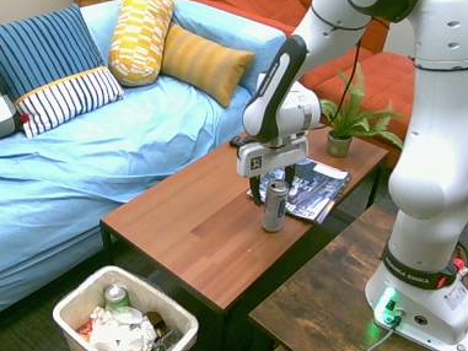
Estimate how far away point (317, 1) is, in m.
0.868
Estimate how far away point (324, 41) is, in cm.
88.1
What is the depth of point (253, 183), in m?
1.228
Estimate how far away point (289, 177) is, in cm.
126.0
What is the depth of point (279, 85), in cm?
94.8
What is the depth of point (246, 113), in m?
1.045
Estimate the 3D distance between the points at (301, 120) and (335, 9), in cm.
26.7
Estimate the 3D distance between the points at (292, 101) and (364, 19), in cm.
24.1
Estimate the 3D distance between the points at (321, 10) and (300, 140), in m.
0.409
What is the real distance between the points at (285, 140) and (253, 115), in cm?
17.6
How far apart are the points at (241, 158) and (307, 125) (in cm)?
19.0
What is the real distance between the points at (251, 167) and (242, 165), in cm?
2.3
